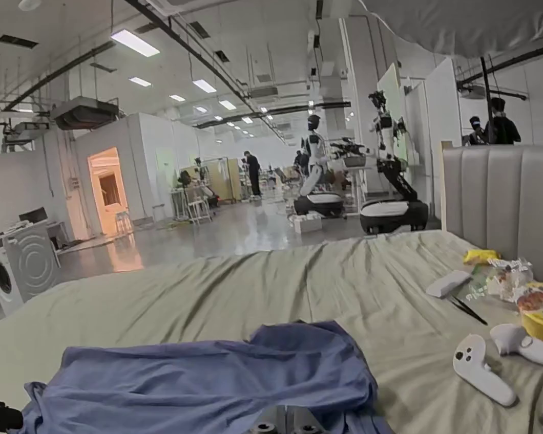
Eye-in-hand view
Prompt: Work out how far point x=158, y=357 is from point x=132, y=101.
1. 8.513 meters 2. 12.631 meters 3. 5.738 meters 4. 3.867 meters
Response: 1.

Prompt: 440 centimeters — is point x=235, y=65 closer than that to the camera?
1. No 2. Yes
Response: 1.

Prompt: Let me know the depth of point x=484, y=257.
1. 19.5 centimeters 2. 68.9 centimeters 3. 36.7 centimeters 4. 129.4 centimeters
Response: 2.

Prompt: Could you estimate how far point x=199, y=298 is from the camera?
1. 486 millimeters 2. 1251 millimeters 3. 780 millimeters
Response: 3.

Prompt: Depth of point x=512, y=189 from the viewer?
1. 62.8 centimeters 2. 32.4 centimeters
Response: 1.

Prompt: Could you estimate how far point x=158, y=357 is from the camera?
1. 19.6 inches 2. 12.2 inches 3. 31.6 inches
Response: 1.

